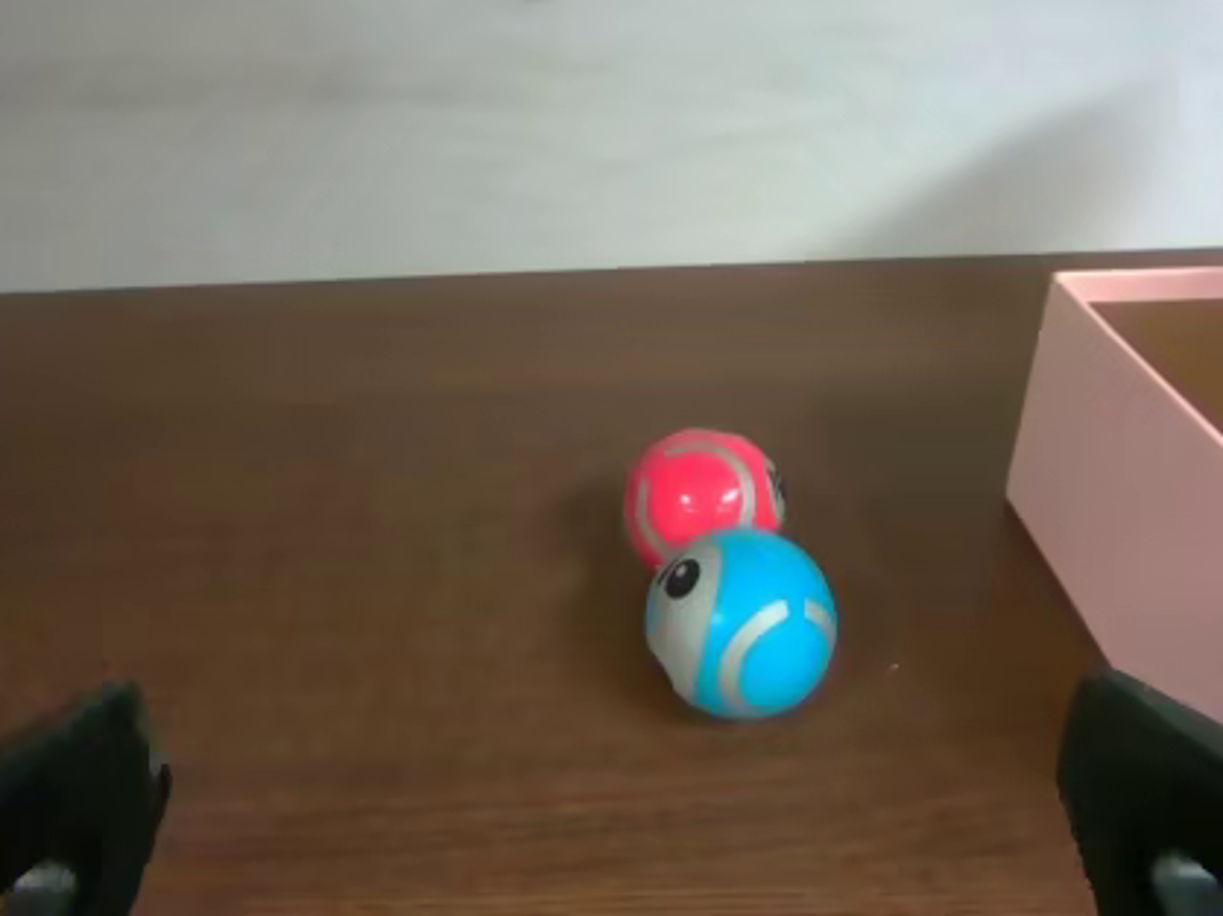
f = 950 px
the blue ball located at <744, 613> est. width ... 6 centimetres.
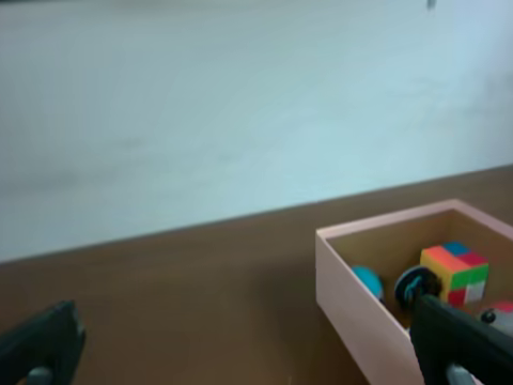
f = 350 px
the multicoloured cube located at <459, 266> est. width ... 5 centimetres.
